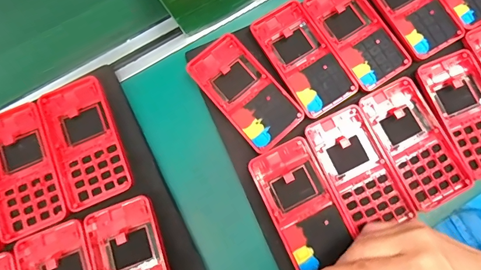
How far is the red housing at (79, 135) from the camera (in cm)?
35.9
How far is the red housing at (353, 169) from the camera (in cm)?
35.2
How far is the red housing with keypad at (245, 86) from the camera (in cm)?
37.2
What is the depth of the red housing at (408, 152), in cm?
36.0
